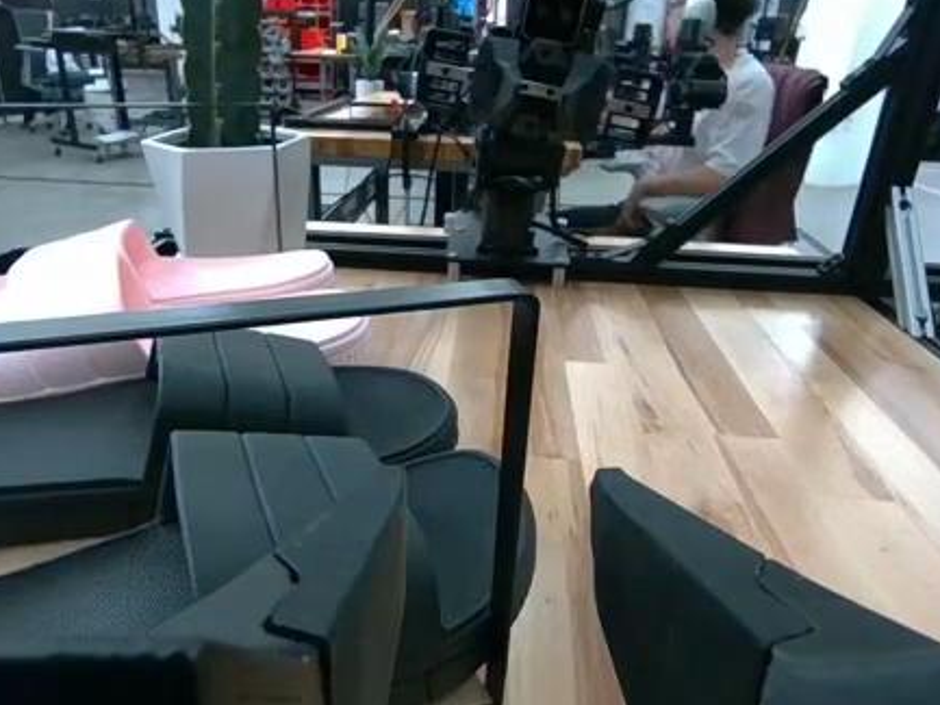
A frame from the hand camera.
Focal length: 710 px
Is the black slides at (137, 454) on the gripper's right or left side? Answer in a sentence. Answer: The lateral correction needed for the black slides at (137, 454) is to the left.
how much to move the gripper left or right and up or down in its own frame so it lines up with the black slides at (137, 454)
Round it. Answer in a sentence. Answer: Aligning the claw with the black slides at (137, 454) in the gripper frame takes 14 cm left and 7 cm down.
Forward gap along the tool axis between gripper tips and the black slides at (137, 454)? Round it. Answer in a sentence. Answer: The approach depth from the fingertips to the black slides at (137, 454) is about 16 cm.
